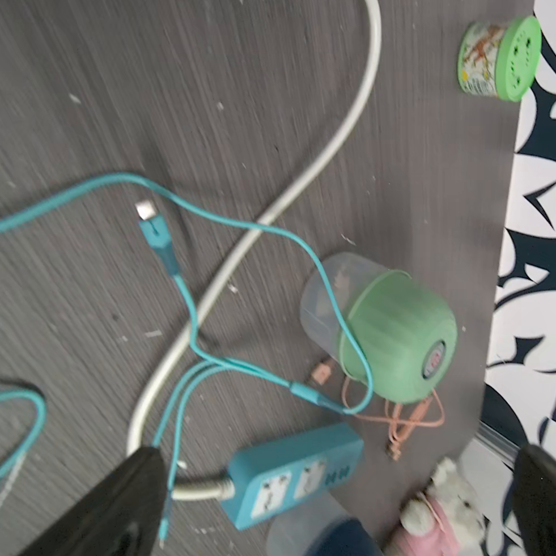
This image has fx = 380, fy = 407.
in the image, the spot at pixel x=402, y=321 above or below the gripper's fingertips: above
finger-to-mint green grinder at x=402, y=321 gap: 0.169m
